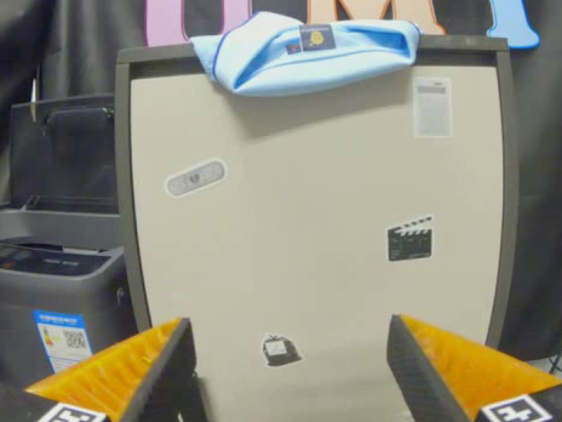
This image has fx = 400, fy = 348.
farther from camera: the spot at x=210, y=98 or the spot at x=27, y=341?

the spot at x=27, y=341

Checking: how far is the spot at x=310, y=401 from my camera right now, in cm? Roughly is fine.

38 centimeters

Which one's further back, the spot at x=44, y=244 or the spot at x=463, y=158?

the spot at x=44, y=244

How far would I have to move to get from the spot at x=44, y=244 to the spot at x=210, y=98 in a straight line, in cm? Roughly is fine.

53 centimeters

